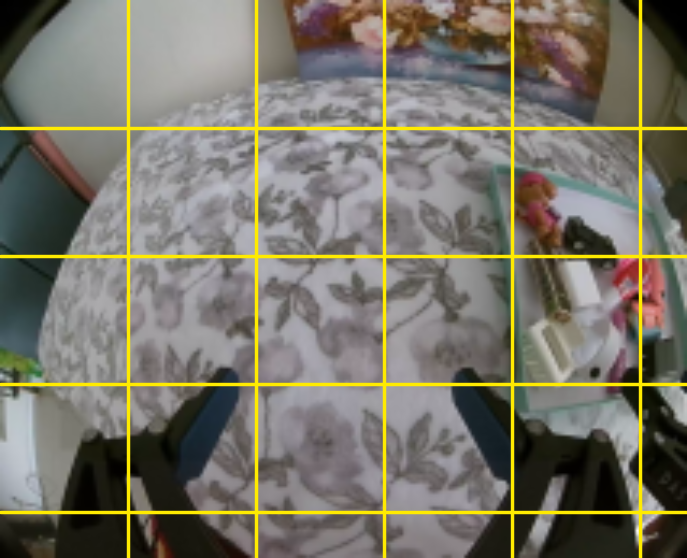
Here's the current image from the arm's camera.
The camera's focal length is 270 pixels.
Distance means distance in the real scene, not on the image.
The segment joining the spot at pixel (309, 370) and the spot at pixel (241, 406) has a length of 2.7 inches.
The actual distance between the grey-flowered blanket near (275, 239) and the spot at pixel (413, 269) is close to 5.3 inches.
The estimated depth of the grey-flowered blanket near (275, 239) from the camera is 10.2 inches.
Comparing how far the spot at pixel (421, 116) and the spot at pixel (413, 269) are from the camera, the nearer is the spot at pixel (413, 269).
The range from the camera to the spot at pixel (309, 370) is 7.9 inches.
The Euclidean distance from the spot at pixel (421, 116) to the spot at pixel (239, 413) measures 16.0 inches.
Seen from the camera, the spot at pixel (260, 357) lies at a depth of 8.3 inches.
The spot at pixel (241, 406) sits 7.7 inches from the camera.
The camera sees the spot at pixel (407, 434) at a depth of 6.6 inches.
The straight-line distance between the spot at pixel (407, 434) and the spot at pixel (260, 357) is 5.2 inches.
